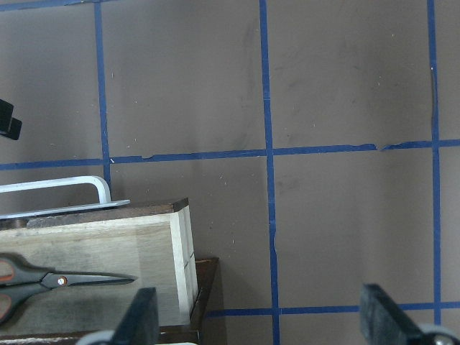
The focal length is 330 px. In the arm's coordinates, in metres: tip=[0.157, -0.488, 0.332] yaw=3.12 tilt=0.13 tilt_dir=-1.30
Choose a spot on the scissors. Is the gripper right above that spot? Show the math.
Scissors: at (23, 280)
Going straight down, the gripper lands at: (250, 216)
Error right in the image ≈ -0.238 m
Error up in the image ≈ -0.045 m
Image right, in the arm's axes = (cos(yaw), sin(yaw)) = (cos(3.12), sin(3.12)) = (-1.000, 0.022)
Image up, in the arm's axes = (-sin(yaw), cos(yaw)) = (-0.022, -1.000)
Move = error right × image right + error up × image up = -0.238 × (-1.000, 0.022) + (-0.045) × (-0.022, -1.000) = (0.239, 0.040) m
New position = tip + move = (0.157, -0.488) + (0.239, 0.040) = (0.396, -0.448) m
Distance to move = √(0.239² + 0.040²) = 0.242 m
Lined up (within 0.02 m)? 0.242 ≥ 0.02, so no
